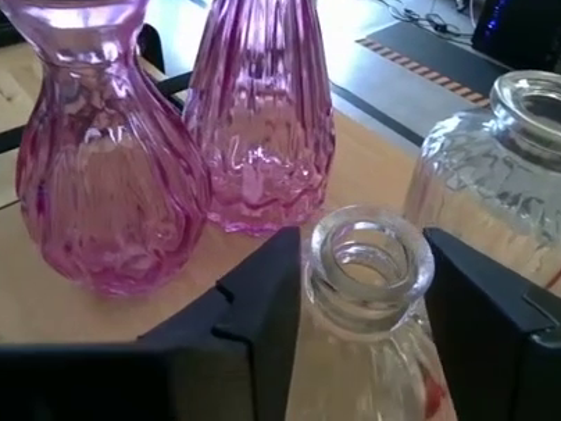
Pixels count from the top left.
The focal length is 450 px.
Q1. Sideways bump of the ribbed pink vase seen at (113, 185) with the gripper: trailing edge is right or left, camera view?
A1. right

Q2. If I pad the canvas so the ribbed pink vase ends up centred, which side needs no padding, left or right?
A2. right

